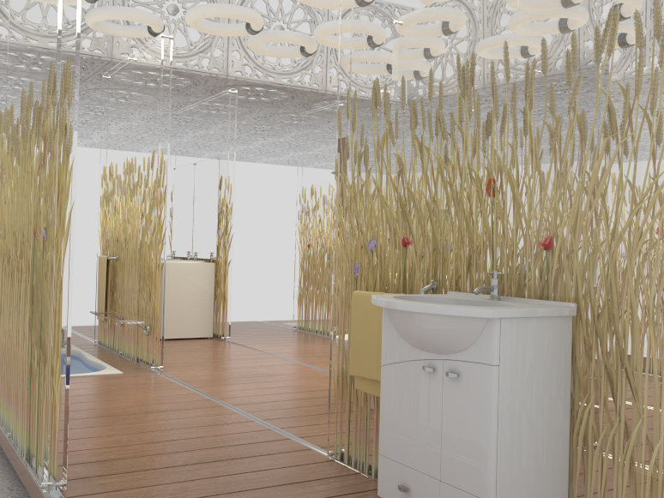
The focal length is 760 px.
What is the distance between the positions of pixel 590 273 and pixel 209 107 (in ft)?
21.7

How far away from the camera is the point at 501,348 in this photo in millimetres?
2179

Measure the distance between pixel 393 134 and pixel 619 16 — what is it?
3.74 ft

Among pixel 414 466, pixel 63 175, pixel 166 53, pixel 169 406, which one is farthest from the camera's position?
pixel 166 53

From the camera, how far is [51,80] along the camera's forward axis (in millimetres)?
3018

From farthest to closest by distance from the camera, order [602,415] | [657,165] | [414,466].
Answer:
1. [414,466]
2. [602,415]
3. [657,165]

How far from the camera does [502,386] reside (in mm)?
2183

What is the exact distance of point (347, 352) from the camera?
3423mm

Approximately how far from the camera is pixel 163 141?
5953mm

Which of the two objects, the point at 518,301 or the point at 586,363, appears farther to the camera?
the point at 518,301

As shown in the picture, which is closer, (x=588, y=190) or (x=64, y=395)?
(x=588, y=190)

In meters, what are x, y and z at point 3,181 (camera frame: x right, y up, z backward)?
(-1.77, 0.37, -4.10)

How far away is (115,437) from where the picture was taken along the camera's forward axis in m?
3.84

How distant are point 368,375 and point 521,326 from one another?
0.98 m

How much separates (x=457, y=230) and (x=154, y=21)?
5115 millimetres

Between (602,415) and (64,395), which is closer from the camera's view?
(602,415)

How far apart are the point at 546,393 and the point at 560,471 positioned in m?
0.25

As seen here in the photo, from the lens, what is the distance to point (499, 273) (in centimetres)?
252

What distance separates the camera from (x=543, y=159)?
8.00ft

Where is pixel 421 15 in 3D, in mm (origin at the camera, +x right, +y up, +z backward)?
(356, 926, -3011)

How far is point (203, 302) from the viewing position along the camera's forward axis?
314 inches

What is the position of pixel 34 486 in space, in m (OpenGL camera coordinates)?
(-1.24, -0.99, -3.20)

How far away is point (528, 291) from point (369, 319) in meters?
0.78
